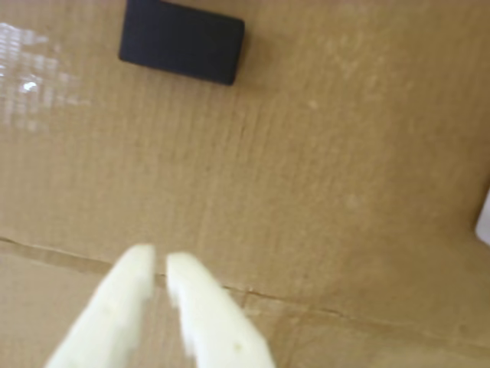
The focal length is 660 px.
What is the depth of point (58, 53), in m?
0.21
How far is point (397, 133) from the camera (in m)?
0.22
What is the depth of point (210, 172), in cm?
21.5
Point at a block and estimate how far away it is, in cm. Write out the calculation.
Pixel: (181, 40)
Endpoints: (122, 26), (239, 53)
Apparent size = √((239 − 122)² + (53 − 26)²) = 120 px
Real size ≈ 3.5 cm
Depth = focal length × real size / apparent size = 660 × 3.5 / 120 = 19.2 cm
